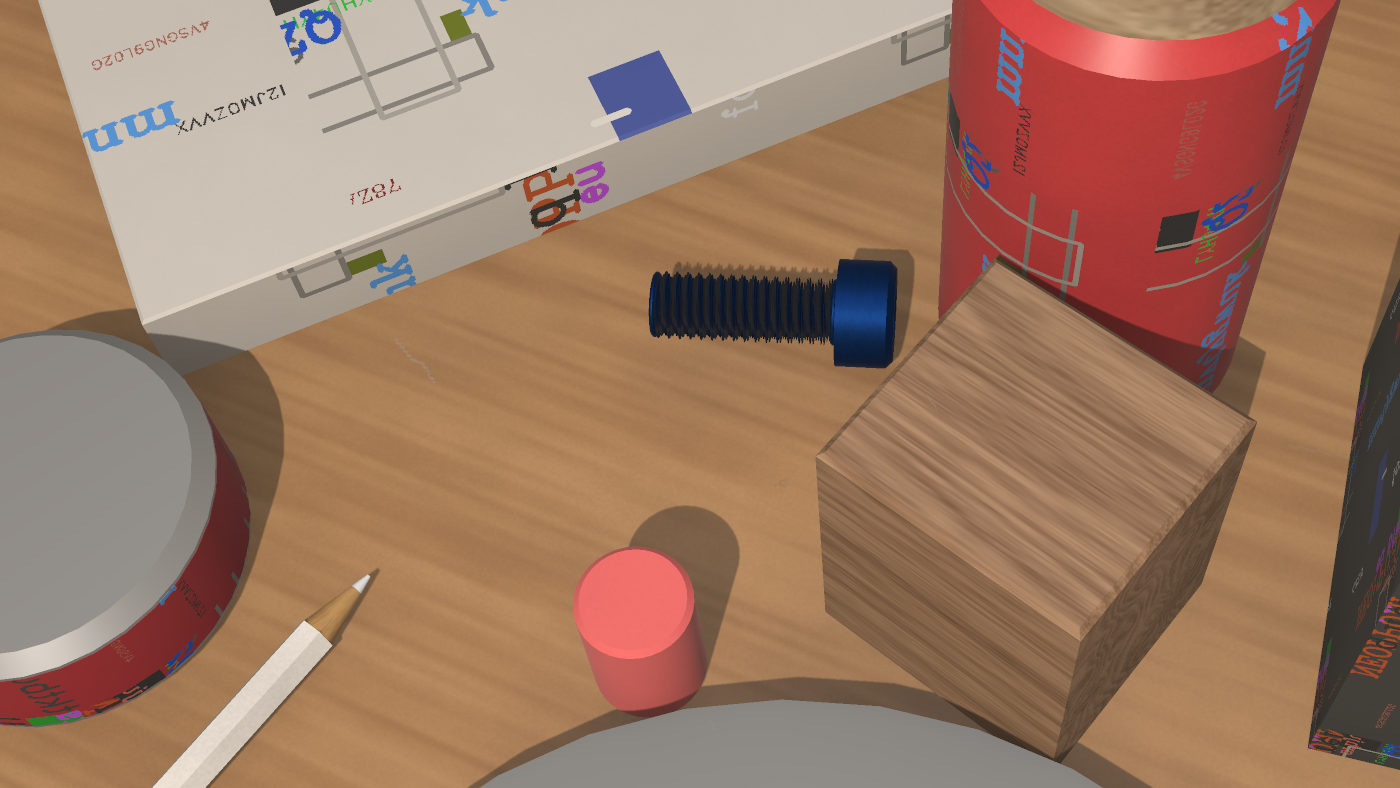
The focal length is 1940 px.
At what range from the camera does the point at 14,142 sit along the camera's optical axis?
0.51 meters

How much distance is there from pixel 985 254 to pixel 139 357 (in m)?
0.19

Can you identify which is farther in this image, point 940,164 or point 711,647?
point 940,164

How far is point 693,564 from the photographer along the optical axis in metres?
0.43

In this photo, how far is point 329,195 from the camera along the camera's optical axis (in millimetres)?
459

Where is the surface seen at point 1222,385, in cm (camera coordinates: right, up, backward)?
(12.0, 0.2, -44.3)

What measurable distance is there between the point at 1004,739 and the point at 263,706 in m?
0.16

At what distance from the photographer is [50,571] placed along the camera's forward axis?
0.40 m

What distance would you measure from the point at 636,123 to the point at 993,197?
118 mm

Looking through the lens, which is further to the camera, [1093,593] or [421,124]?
[421,124]

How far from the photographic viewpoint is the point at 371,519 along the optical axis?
444 mm

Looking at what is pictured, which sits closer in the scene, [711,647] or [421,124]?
[711,647]

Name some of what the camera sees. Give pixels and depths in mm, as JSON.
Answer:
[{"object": "cylinder", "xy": [641, 631], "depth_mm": 386}, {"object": "bolt", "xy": [786, 310], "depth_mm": 443}]

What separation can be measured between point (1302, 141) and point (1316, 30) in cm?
15.4

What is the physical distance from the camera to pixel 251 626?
432 mm

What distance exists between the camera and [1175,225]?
0.36 m

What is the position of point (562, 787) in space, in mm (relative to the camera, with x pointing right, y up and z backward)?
(-28, -80, -394)

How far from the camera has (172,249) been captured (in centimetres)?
45.4
